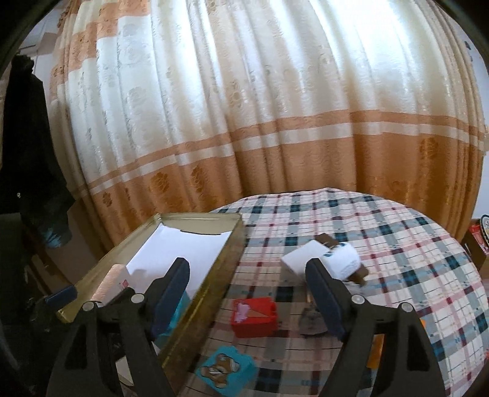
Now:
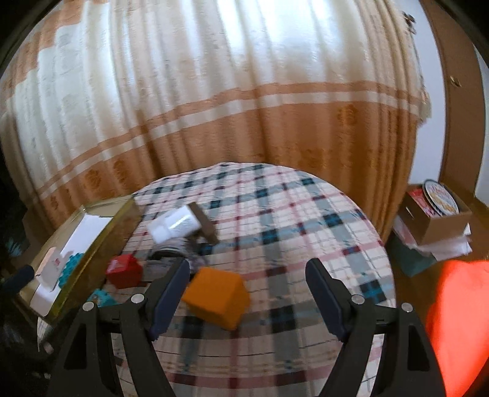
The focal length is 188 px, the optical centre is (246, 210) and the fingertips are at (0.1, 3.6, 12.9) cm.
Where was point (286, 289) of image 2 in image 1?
[434, 327]
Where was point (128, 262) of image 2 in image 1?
[271, 311]
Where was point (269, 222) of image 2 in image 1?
[405, 263]
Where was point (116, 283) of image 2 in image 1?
[242, 332]
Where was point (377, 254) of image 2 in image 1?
[481, 292]
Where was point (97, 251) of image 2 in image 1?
[208, 288]
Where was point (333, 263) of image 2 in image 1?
[460, 301]
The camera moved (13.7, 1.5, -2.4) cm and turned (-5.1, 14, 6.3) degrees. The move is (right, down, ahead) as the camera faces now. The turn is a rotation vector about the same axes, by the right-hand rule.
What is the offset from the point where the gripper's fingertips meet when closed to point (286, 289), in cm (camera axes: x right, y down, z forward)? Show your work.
In image 1: (434, 327)
Lens distortion: too large to triangulate
Depth by eye ~ 15.9 cm
Right of the camera ~ 3.6 cm
Down from the camera ~ 7.3 cm
From the fingertips = (right, down, depth) - fingertips = (3.6, 7.3, 15.9) - (0.1, 3.6, 12.9) = (3.5, 3.7, 3.0) cm
Is that point where the fingertips would close? no
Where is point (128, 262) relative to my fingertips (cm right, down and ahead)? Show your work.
In image 1: (271, 311)
Lens distortion: too large to triangulate
Depth by eye ~ 19.1 cm
Right of the camera ~ -14.5 cm
Down from the camera ~ 6.4 cm
From the fingertips = (right, down, depth) - fingertips = (-14.5, 6.4, 19.1) - (0.1, 3.6, 12.9) = (-14.6, 2.8, 6.2) cm
Is that point where the fingertips would close? no
